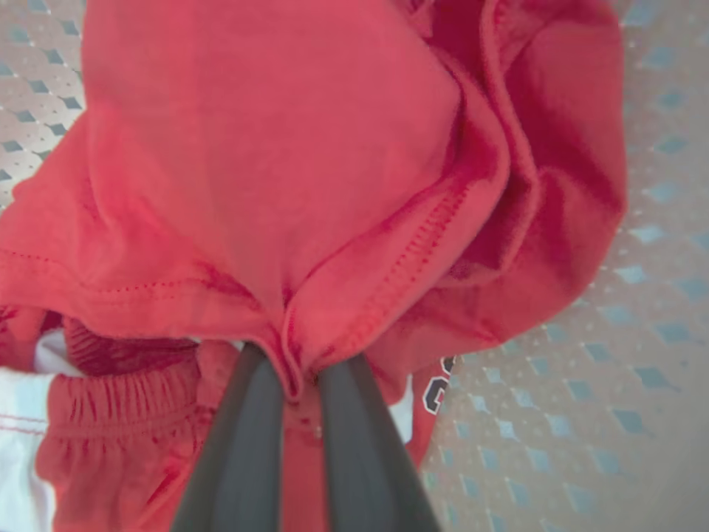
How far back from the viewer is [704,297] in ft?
0.275

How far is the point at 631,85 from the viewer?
9.9 cm

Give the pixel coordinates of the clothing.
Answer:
[281, 147]

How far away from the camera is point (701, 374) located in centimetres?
8.1

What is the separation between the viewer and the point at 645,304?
0.314ft

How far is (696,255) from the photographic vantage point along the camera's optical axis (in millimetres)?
87

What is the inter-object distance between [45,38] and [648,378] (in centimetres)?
22.0

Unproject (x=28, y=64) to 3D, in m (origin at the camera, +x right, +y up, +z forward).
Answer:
(-0.123, 0.077, 0.116)

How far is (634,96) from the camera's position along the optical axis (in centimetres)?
9.9

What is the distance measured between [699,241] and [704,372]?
0.029m

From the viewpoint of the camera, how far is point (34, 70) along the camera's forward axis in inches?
4.68

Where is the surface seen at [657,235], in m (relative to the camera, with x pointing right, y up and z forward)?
(0.075, 0.008, 0.096)

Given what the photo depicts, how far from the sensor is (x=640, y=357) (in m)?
0.094

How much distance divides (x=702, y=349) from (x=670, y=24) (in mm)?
74
